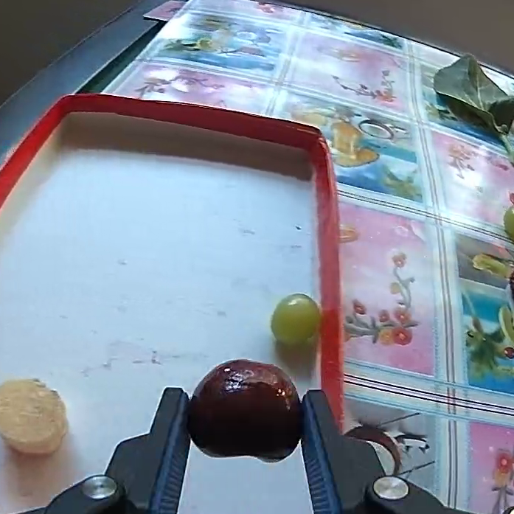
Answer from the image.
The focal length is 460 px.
Q1. What would you say the width of the green grape near (x=295, y=319) is?
A1. 25 mm

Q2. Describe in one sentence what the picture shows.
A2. A gripper holds a shiny dark reddish-brown fruit over a white tray with a red rim, which has a green grape and a pale round piece in it and sits on a colourful patterned tablecloth.

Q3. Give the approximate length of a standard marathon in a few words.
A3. About 42 kilometres

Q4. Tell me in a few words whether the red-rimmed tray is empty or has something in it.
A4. It has something in it

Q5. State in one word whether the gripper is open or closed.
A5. Closed

